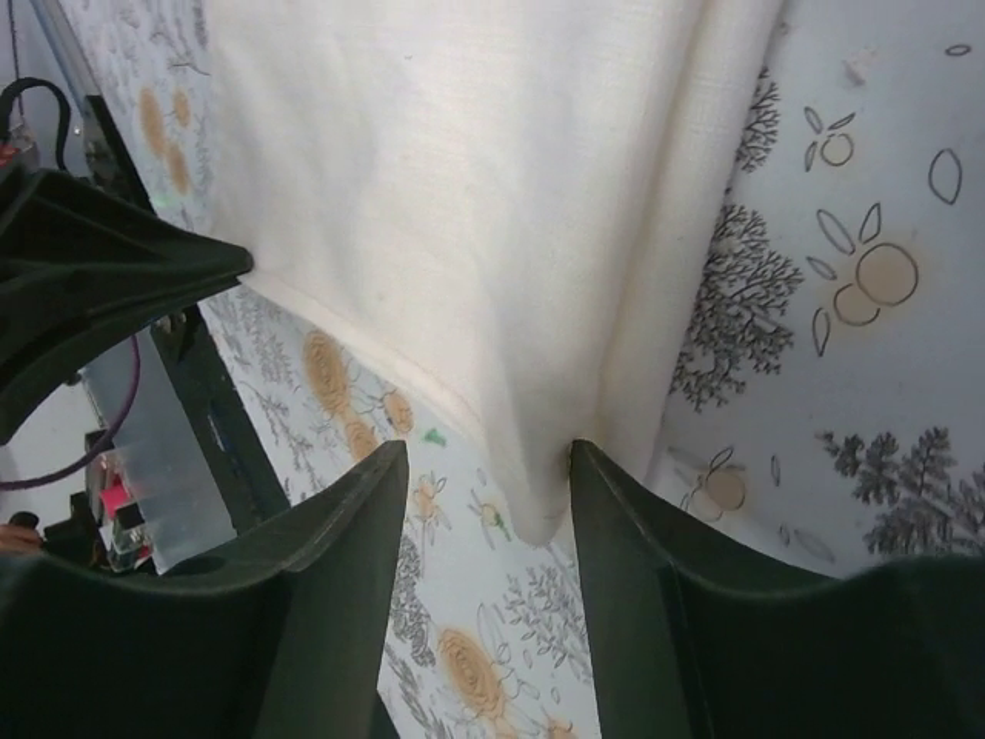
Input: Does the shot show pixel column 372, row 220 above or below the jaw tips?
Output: Above.
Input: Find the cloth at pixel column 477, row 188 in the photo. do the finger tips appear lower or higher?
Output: Lower.
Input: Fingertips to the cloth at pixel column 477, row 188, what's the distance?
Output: Approx. 3.1 in.
